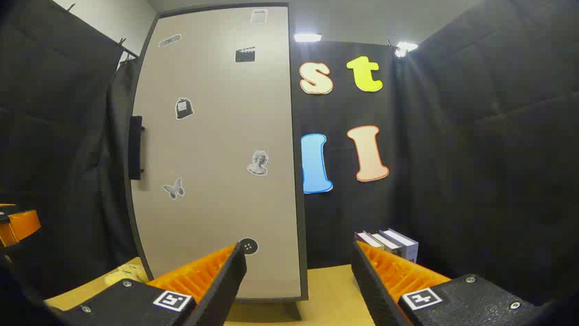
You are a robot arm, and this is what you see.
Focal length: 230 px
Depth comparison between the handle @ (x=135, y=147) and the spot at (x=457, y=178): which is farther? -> The spot at (x=457, y=178).
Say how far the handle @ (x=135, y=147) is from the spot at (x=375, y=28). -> Approximately 291.0 centimetres.
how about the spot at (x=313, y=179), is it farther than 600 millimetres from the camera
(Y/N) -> Y.
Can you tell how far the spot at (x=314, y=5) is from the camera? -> Approximately 185.9 centimetres.
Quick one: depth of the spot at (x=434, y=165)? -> Approximately 67.3 centimetres.
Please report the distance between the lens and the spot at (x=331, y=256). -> Approximately 116.3 centimetres.
